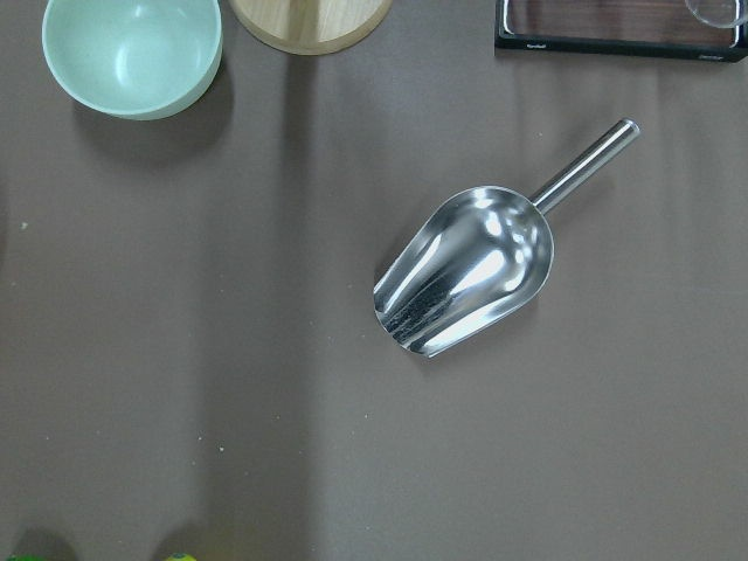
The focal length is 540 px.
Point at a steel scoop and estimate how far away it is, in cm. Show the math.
Location: (479, 260)
Edges: (397, 341), (601, 137)
Size in the image = sqrt((601 - 397)^2 + (341 - 137)^2) = 288 px
Real size ≈ 22.0 cm
Distance from the camera = focal length * real size / size in the image = 540 * 22.0 / 288 = 41.2 cm
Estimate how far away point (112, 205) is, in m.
0.448
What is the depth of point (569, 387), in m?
0.435
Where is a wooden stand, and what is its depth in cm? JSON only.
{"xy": [295, 26], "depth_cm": 45.3}
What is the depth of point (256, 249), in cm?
44.5
